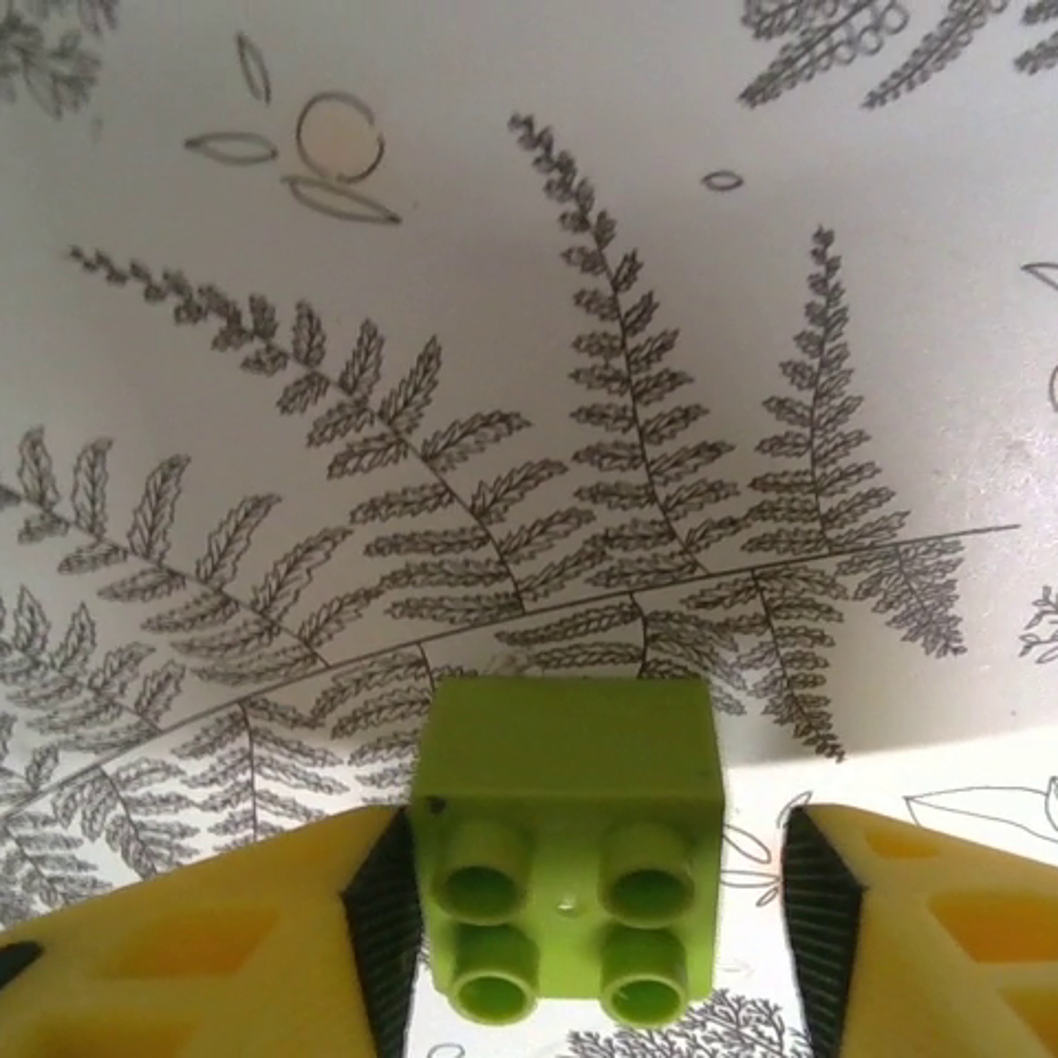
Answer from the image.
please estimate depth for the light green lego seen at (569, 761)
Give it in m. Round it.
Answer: 0.09m
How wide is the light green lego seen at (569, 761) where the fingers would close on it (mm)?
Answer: 31mm
